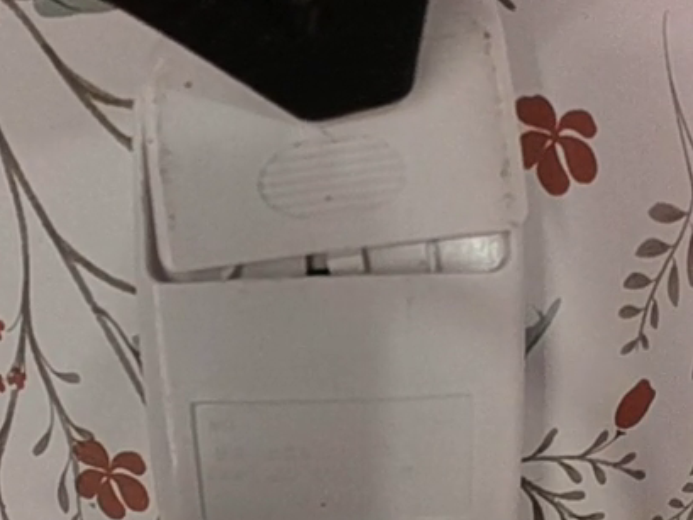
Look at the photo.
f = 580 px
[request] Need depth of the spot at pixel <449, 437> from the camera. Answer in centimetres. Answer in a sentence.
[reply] Looking through the camera, the spot at pixel <449, 437> is about 7.4cm away.
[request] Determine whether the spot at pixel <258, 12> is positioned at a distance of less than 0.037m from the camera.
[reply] no
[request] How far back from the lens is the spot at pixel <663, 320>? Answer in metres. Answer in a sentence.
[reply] The camera sees the spot at pixel <663, 320> at a depth of 0.092m.
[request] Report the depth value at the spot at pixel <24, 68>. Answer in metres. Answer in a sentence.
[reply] The distance between the lens and the spot at pixel <24, 68> is 0.090m.
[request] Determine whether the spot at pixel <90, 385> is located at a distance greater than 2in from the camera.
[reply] yes
